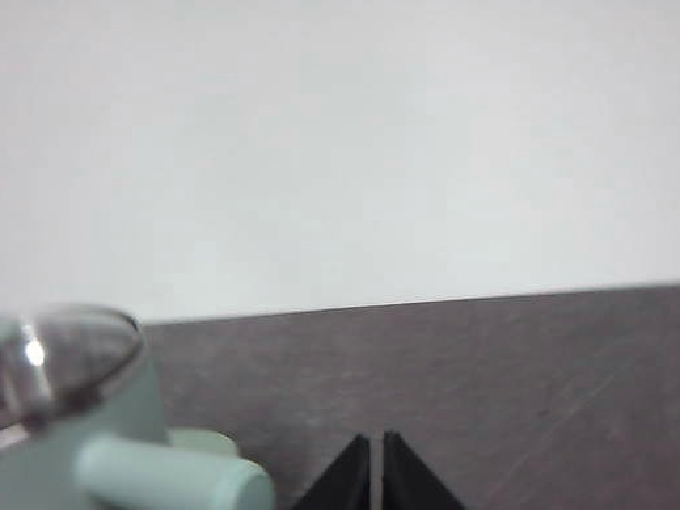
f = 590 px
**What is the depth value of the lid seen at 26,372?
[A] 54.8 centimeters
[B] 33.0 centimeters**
[B]

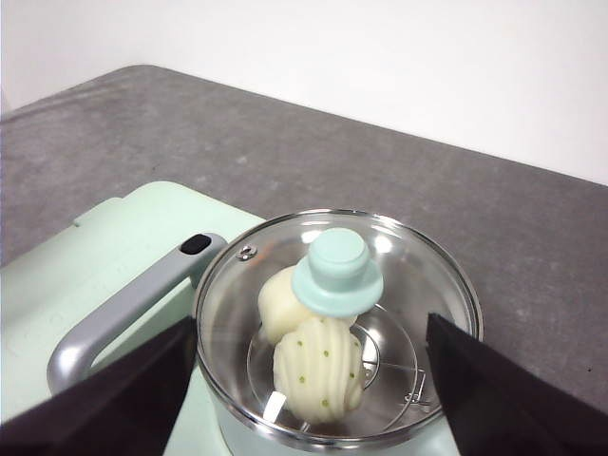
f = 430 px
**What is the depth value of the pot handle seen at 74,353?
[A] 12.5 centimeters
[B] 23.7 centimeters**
[B]

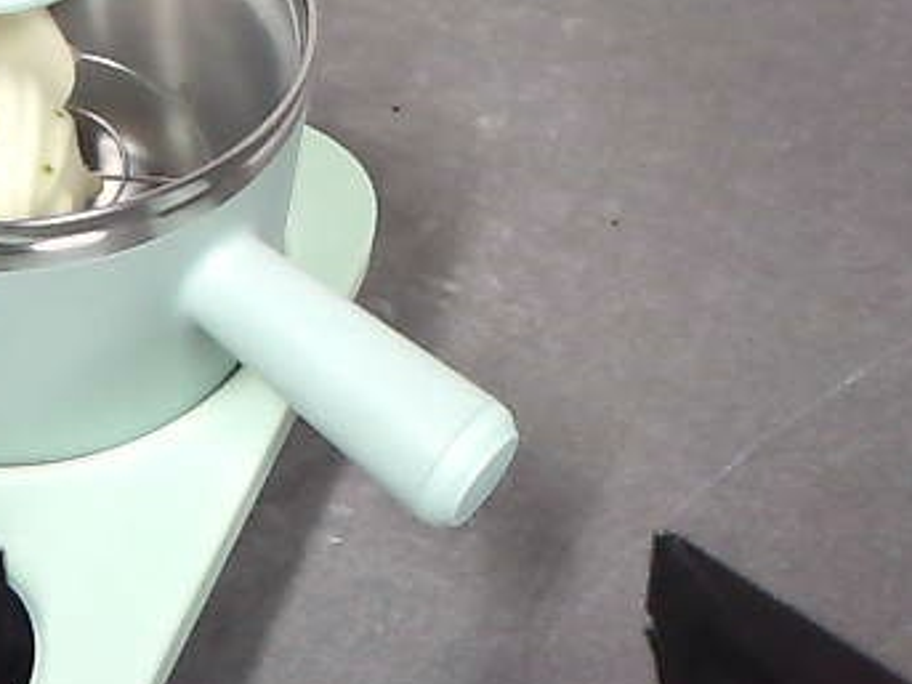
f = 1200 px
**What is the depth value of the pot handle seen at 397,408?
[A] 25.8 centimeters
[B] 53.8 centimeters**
[A]

